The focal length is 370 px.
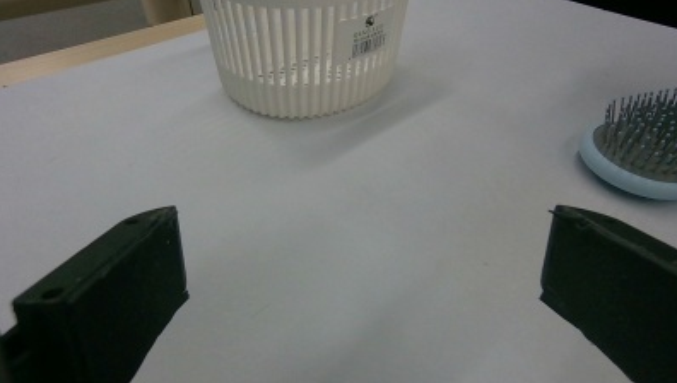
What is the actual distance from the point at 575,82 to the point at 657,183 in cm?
15.7

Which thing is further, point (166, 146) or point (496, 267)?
point (166, 146)

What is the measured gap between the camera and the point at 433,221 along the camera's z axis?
221 millimetres

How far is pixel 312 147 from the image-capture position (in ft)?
0.864

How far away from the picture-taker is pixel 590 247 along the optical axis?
0.073 metres

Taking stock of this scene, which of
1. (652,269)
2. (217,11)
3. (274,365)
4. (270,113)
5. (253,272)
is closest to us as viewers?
(652,269)

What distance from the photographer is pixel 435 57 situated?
14.67 inches

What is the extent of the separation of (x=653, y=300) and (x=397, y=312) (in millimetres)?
126

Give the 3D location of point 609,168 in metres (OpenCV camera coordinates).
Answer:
(0.178, -0.015, 0.244)

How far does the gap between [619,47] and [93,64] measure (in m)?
0.539

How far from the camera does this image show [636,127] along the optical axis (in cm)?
25.1

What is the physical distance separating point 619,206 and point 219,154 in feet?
0.865

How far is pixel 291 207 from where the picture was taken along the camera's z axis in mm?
223

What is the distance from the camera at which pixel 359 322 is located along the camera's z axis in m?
0.175

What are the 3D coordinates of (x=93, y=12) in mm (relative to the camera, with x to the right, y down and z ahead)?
(-1386, -1010, 2059)

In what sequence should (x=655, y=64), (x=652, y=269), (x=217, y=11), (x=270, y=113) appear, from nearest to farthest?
(x=652, y=269)
(x=217, y=11)
(x=270, y=113)
(x=655, y=64)

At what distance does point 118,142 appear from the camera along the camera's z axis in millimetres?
257

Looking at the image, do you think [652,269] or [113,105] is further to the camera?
[113,105]

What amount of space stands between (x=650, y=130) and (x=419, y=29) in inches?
9.85

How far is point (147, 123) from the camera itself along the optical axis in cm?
27.4

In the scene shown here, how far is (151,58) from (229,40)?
0.468 feet

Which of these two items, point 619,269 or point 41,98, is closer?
point 619,269

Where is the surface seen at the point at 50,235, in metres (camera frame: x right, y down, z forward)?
(-0.158, 0.024, 0.200)
